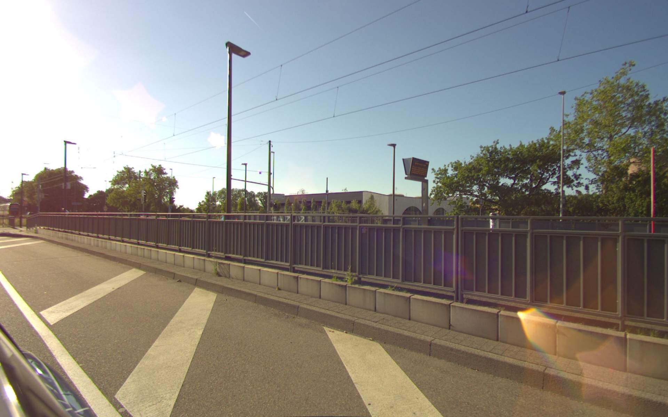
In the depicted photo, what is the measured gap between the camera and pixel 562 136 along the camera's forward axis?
83.5 feet

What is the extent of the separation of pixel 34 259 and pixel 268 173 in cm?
3930

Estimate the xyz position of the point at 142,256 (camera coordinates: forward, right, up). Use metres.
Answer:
(9.78, -5.25, -1.36)

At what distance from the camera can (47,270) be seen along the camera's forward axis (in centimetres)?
865

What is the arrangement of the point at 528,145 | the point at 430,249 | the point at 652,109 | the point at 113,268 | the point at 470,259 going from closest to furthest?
the point at 470,259
the point at 430,249
the point at 113,268
the point at 652,109
the point at 528,145

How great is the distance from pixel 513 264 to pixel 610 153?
27470 millimetres

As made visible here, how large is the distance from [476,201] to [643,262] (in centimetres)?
3007

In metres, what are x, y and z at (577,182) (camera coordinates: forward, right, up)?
(29.10, 20.82, 2.05)

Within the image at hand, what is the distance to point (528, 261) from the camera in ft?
11.0

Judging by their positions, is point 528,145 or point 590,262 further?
point 528,145

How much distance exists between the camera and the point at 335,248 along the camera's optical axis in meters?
5.07

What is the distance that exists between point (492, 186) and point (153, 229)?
26.0m

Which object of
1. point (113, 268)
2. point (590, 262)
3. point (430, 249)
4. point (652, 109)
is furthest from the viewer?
point (652, 109)

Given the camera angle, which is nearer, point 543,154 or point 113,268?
point 113,268

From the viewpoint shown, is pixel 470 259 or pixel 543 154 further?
pixel 543 154

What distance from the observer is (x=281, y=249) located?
599 centimetres

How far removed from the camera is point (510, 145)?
29303mm

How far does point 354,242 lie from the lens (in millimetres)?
4927

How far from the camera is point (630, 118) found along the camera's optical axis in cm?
2190

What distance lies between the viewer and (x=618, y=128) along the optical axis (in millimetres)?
21538

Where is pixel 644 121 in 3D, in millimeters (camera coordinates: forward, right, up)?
(20839, 18927, 5039)

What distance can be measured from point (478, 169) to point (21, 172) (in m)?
39.3

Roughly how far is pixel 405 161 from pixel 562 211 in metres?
16.1
